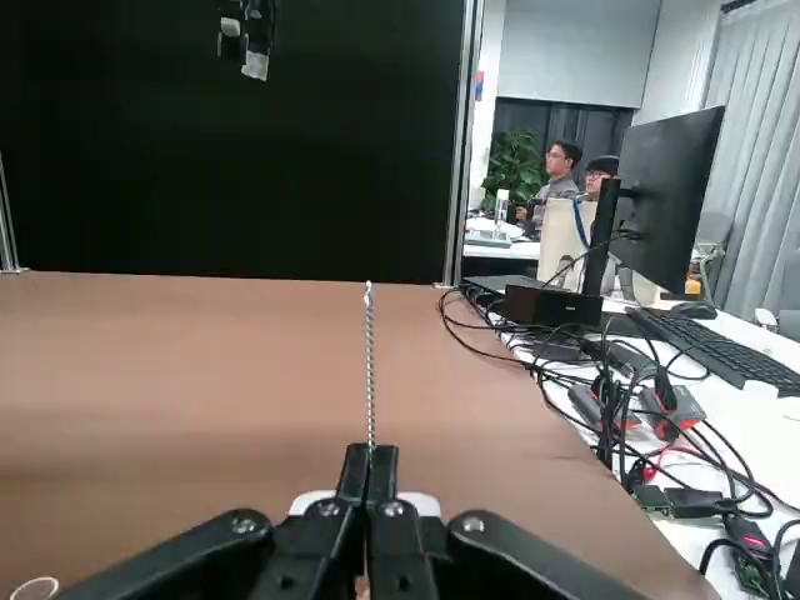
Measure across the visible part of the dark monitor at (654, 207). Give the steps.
Actual span ≈ 30.4 cm
Edge pixels: (640, 272), (675, 118)
Span in pixels = √((675 - 640)² + (272 - 118)²) = 158 px
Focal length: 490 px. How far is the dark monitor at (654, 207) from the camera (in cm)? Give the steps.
Depth = focal length · actual span / span in pixels = 490 · 30.4 / 158 = 94.3 cm
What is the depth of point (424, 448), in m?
0.563
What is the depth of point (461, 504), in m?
0.472
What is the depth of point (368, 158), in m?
1.242
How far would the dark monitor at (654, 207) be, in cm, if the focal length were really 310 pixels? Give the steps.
Depth = focal length · actual span / span in pixels = 310 · 30.4 / 158 = 59.6 cm
